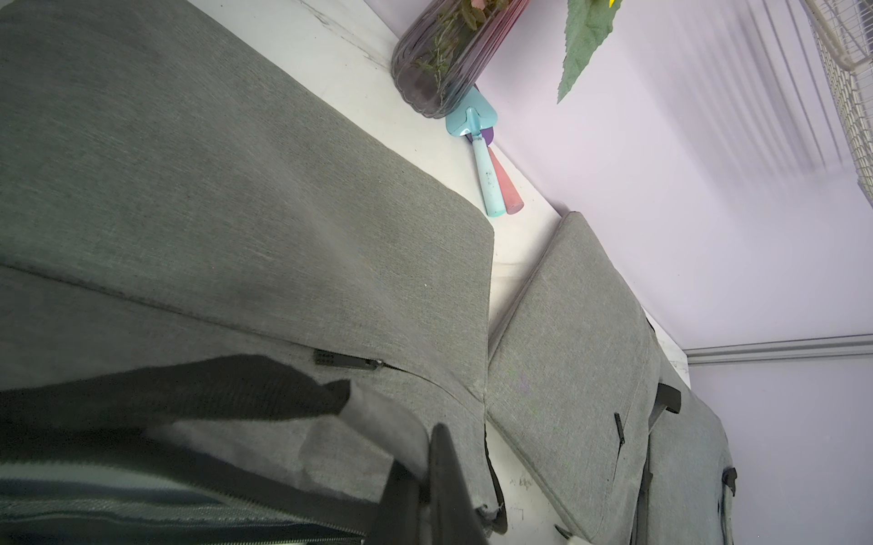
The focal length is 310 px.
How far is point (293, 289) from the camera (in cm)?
21.1
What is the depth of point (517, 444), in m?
0.312
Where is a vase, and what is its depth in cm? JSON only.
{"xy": [444, 52], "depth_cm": 36.3}
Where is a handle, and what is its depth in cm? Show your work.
Pixel: (495, 209)
Edge pixels: (476, 135), (497, 216)
Apparent size = √((497 − 476)² + (216 − 135)²) = 84 px
True size ≈ 11.2 cm
Distance from the camera = focal length × true size / apparent size = 310 × 11.2 / 84 = 41.3 cm
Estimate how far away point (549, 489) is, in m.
0.320
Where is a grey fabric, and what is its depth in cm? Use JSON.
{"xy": [577, 358], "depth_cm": 39.0}
